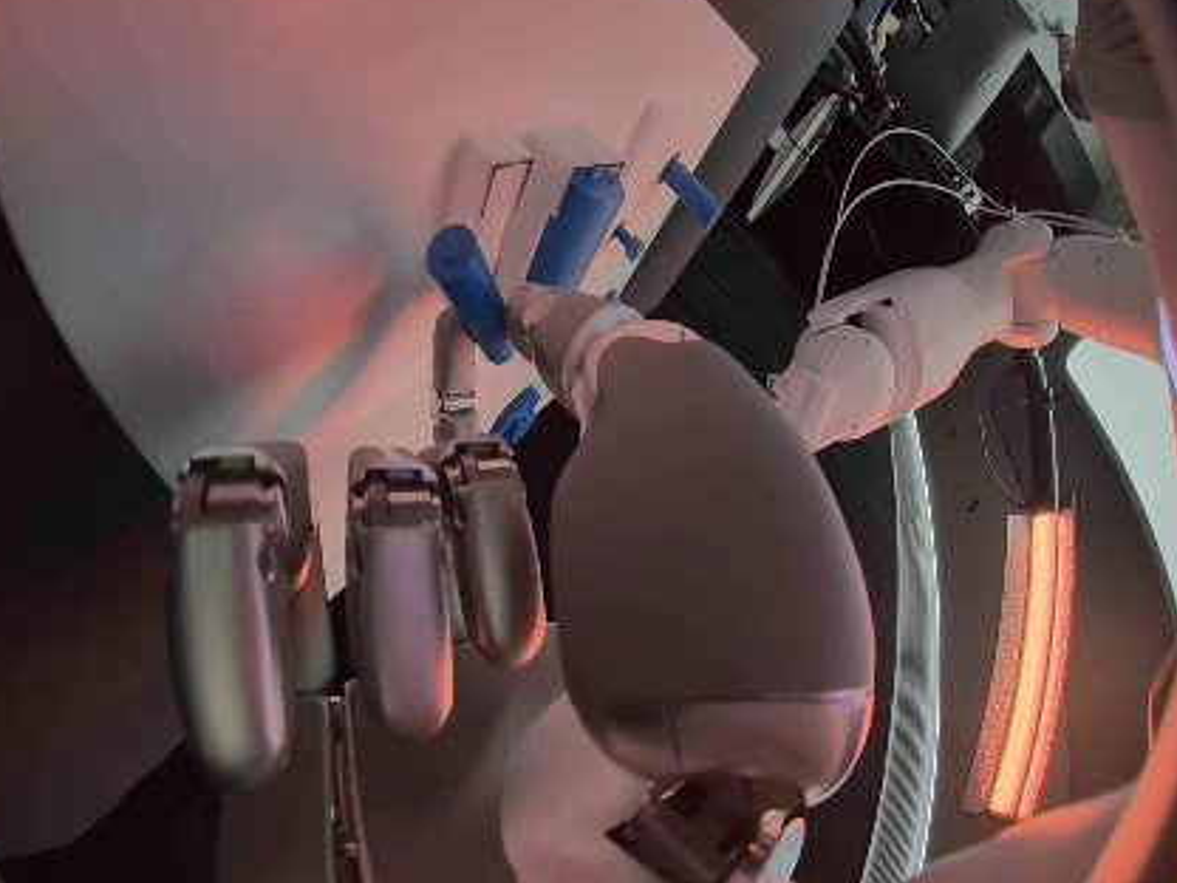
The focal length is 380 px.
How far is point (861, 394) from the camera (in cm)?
27.2
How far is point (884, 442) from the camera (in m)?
2.005
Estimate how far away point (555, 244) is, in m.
0.146
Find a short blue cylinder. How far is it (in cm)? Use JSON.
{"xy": [578, 227], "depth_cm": 13.9}
